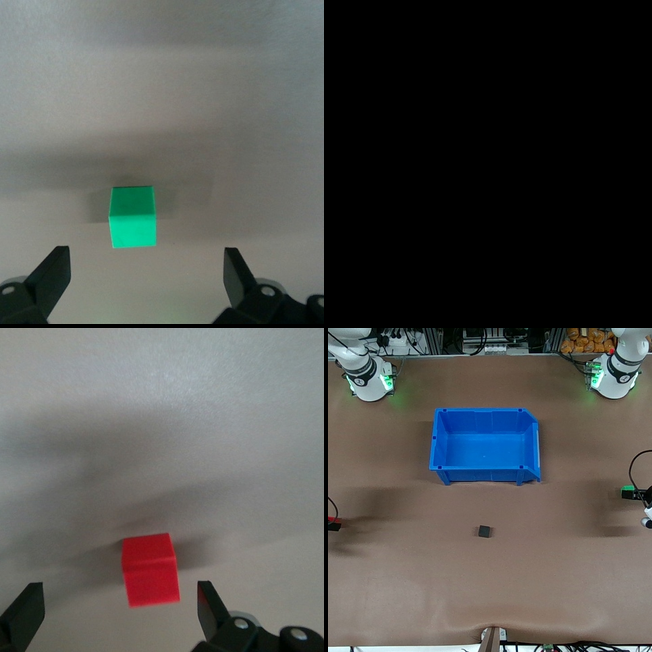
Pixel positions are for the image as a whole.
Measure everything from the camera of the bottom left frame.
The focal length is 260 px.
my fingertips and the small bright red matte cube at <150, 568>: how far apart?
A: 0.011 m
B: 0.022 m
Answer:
B
